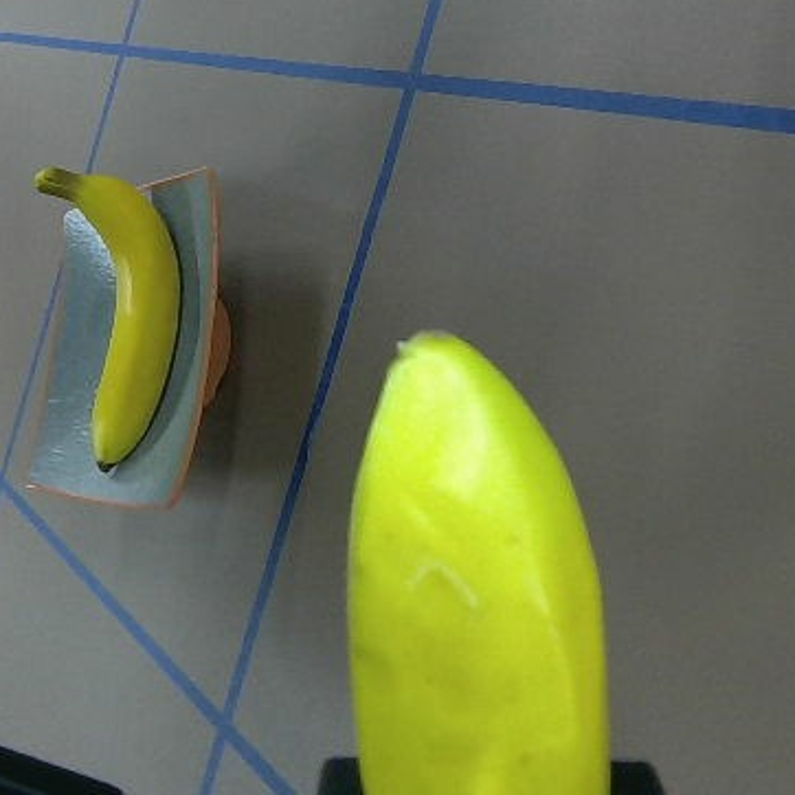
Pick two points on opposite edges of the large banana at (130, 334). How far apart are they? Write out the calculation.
Real size ~ 16.4 cm
Endpoints: (96, 173), (150, 422)
Apparent size = sqrt((150 - 96)**2 + (422 - 173)**2) = 255 px
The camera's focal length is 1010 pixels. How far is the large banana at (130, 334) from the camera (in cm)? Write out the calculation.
Distance = focal length * real size / apparent size = 1010 * 16.4 / 255 = 65.0 cm
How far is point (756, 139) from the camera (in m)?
0.425
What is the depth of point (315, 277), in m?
0.638
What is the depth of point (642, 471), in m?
0.434
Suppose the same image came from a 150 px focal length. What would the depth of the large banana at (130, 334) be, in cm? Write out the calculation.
Distance = focal length * real size / apparent size = 150 * 16.4 / 255 = 9.6 cm
